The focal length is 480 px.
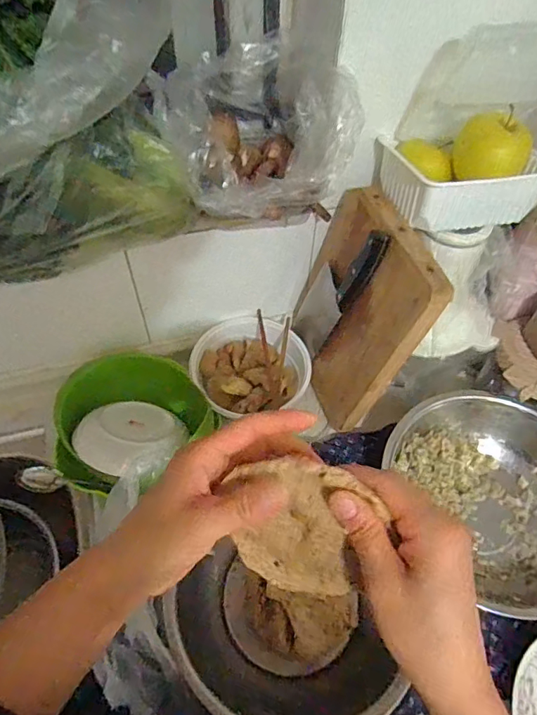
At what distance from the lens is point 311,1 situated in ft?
1.84

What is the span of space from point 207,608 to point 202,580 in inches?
1.24

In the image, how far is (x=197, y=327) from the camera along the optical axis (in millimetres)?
756

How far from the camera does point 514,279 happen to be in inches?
25.04

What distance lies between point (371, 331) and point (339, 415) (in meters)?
0.15

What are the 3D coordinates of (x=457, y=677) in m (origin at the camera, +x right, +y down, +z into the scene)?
(0.087, 0.147, 0.220)

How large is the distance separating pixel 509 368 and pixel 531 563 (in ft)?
0.80

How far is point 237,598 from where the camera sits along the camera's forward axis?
572 millimetres

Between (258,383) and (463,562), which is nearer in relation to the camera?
(463,562)

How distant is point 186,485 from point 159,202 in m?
0.34

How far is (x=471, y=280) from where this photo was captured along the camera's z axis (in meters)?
0.60

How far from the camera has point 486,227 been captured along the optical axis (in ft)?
1.81

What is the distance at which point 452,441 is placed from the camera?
669 millimetres

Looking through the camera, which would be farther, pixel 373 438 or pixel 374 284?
pixel 373 438

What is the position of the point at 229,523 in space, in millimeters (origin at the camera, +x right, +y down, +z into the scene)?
(-20, 87, 252)

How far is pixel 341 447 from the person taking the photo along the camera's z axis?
675 mm

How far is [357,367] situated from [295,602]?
11.10 inches

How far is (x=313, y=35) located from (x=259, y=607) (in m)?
0.68

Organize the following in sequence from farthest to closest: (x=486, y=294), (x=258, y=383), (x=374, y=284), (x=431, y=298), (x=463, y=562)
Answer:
(x=258, y=383), (x=486, y=294), (x=374, y=284), (x=431, y=298), (x=463, y=562)

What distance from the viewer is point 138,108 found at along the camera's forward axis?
21.54 inches

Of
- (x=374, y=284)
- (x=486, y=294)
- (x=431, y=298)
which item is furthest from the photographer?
(x=486, y=294)

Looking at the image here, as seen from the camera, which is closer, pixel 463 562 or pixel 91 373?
pixel 463 562

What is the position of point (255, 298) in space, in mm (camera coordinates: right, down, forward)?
(-21, -93, 760)
